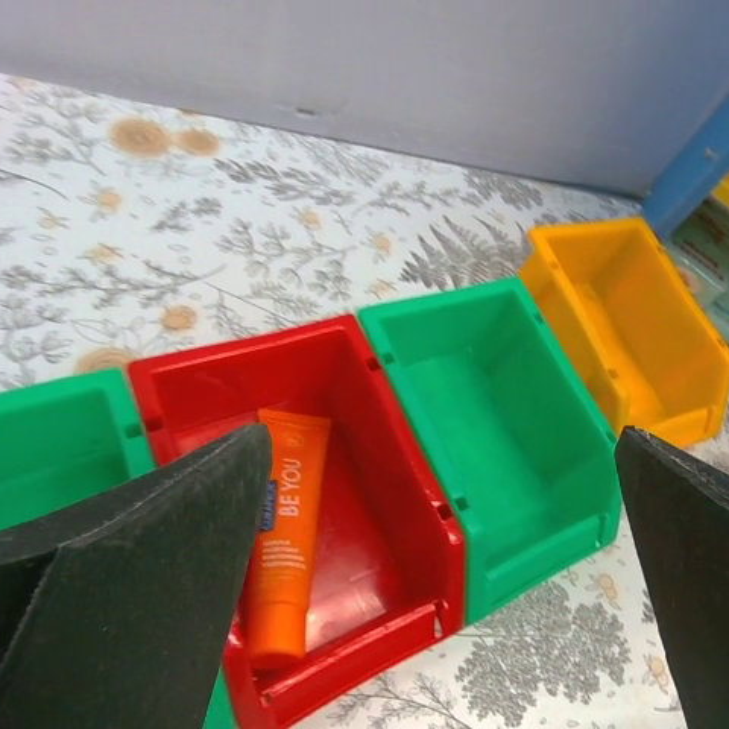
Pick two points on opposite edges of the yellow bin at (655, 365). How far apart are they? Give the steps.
Actual span ≈ 19.4 cm
Opposite edges: (564, 225), (704, 438)
Apparent span = √((704 - 564)² + (438 - 225)²) = 255 px
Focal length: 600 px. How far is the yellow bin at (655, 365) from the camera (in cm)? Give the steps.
Depth = focal length × actual span / apparent span = 600 × 19.4 / 255 = 45.6 cm
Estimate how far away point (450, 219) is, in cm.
51.7
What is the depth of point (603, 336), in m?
0.509
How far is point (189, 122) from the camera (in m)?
0.465
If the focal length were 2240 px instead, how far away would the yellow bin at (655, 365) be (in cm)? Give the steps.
Depth = focal length × actual span / apparent span = 2240 × 19.4 / 255 = 170.4 cm
